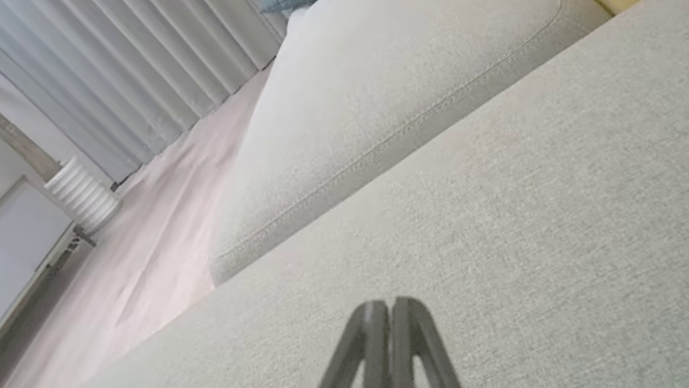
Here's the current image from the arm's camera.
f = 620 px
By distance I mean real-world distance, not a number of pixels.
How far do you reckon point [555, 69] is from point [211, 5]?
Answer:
around 145.4 in
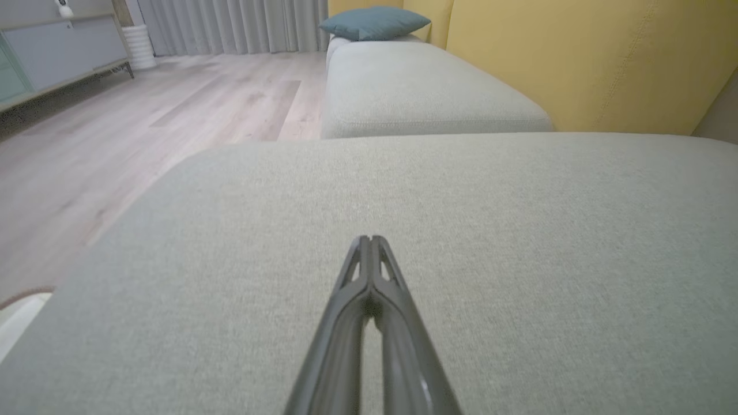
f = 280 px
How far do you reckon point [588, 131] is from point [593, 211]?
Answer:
around 19.2 in
